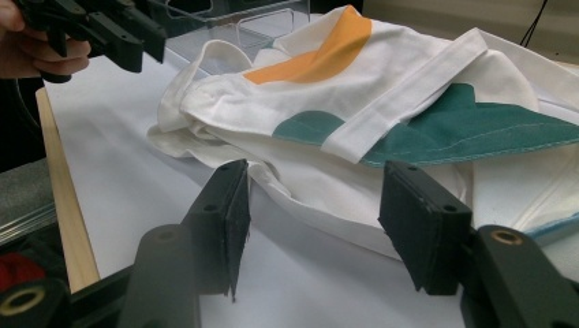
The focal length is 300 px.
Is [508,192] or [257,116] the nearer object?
[508,192]

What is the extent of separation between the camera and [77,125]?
32.8cm

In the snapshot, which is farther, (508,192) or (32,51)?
(32,51)

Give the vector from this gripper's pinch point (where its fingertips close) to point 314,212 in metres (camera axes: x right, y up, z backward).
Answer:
(0.006, -0.019, -0.054)

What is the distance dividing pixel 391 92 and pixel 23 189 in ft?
4.72

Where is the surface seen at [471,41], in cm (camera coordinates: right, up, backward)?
(16.3, 10.9, -26.1)

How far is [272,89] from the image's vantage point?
0.794 feet

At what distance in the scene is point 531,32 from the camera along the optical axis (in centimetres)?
116.8

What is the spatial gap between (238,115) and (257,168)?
5.3 cm

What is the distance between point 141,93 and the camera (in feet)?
1.24

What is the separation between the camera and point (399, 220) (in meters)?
0.09

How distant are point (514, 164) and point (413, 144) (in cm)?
6.3

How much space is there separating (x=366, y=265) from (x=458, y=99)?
0.509ft

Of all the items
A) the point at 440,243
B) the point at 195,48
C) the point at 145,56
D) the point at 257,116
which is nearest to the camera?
the point at 440,243

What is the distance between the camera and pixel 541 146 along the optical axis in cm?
16.3

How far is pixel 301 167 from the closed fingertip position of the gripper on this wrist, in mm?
83

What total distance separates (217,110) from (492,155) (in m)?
0.18

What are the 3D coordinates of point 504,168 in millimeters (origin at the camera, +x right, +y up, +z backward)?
(135, -3, -184)

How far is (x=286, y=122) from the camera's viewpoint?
0.21 metres

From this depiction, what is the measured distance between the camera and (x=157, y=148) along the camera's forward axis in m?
0.28

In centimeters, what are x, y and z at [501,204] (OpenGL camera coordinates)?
(12.4, -2.3, -17.1)

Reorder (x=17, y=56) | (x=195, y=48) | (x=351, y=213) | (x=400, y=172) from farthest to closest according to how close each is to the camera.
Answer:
(x=195, y=48) > (x=17, y=56) > (x=351, y=213) > (x=400, y=172)

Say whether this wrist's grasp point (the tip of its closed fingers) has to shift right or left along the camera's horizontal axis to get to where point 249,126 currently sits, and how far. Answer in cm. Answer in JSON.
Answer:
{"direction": "left", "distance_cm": 3.7}

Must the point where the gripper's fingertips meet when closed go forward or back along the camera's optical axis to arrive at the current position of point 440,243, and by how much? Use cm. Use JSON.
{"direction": "back", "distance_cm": 4.4}

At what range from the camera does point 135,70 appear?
19.8 centimetres

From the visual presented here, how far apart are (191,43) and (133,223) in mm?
276

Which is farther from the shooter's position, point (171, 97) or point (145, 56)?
point (145, 56)
